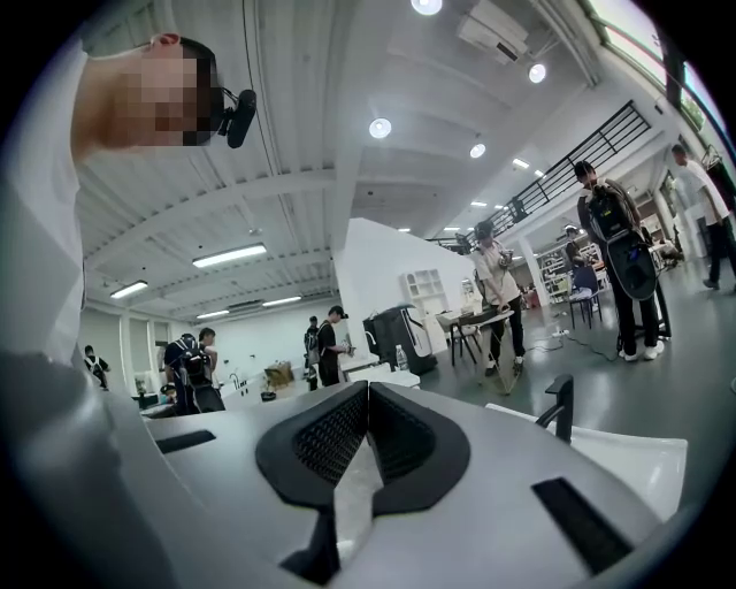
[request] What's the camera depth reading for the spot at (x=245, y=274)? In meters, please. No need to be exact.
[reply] 2.9 m
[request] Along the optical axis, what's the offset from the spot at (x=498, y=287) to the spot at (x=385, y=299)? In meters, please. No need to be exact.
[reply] 2.1 m
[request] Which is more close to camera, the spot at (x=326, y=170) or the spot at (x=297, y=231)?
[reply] the spot at (x=326, y=170)
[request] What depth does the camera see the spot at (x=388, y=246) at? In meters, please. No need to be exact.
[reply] 3.9 m
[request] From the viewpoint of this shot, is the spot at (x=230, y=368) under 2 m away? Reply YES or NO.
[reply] NO
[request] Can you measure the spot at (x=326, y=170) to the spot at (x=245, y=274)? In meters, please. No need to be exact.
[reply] 2.5 m
